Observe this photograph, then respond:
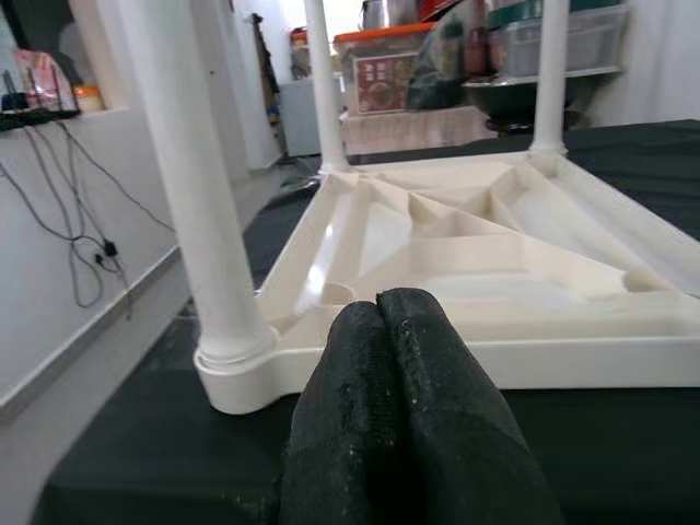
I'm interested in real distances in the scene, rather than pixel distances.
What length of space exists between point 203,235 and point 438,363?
222 millimetres

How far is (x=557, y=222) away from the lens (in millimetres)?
488

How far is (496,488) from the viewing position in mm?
62

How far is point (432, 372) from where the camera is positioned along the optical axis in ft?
0.222

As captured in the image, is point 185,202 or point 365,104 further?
point 365,104

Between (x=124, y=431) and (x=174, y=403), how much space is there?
3.3 centimetres

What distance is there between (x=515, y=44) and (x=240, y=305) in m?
1.161

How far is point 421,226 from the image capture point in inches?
19.91

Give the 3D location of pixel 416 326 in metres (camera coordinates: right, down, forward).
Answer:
(0.010, 0.011, 0.079)

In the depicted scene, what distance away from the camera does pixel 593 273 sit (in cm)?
34.1

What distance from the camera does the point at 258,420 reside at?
0.281m

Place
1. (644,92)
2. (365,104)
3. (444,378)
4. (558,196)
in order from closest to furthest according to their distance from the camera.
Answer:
1. (444,378)
2. (558,196)
3. (644,92)
4. (365,104)

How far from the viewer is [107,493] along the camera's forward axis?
0.255 metres

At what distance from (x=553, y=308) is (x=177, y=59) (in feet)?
0.852

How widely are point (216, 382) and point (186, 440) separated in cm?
3.7

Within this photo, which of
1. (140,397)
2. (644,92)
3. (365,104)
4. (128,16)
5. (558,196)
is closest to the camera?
(128,16)

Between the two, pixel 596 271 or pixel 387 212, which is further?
pixel 387 212

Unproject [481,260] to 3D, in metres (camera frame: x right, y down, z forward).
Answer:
(0.113, -0.001, 0.407)

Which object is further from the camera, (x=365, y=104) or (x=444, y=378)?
(x=365, y=104)

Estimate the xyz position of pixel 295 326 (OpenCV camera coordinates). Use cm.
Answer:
(-4.4, 4.7, 32.4)

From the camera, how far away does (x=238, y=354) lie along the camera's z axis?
0.926 ft

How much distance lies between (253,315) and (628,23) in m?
1.267

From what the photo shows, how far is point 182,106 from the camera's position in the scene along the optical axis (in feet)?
0.786
